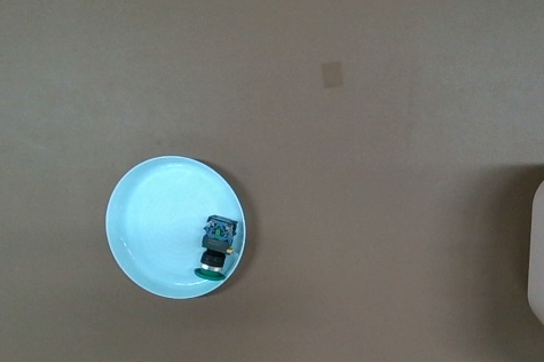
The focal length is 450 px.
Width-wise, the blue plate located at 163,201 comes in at 0.18 meters.
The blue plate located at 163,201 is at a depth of 0.57 meters.
